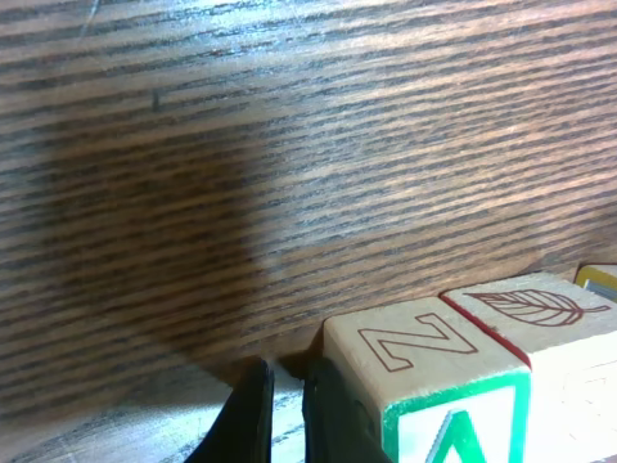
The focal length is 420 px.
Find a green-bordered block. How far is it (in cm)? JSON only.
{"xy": [437, 380], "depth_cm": 7.3}
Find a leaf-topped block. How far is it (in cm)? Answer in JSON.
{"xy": [588, 346], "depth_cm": 7.7}
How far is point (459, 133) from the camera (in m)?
0.091
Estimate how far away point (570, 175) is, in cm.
10.1
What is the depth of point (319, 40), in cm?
7.8
